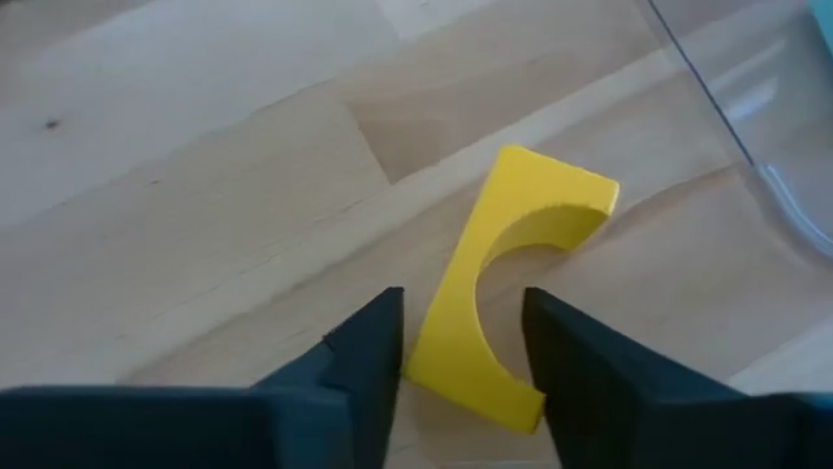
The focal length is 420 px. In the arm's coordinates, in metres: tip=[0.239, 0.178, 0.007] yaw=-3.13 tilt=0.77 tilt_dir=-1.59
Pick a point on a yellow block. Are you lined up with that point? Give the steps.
Yellow block: pixel (456, 310)
Going straight down, the gripper lands at: (459, 311)
Gap right in the picture ≈ -0.003 m
Gap up in the picture ≈ -0.004 m
Picture right, in the arm's axes = (cos(yaw), sin(yaw)) = (cos(-3.13), sin(-3.13)) = (-1.000, -0.012)
Picture up, in the arm's axes = (-sin(yaw), cos(yaw)) = (0.012, -1.000)
Move = gap right × picture right + gap up × picture up = -0.003 × (-1.000, -0.012) + (-0.004) × (0.012, -1.000) = (0.003, 0.004) m
Goal = tip + move = (0.239, 0.178) + (0.003, 0.004) = (0.242, 0.182) m
Length of the move = √(0.003² + 0.004²) = 0.005 m
Lined up (within 0.02 m)? 0.005 < 0.02, so yes
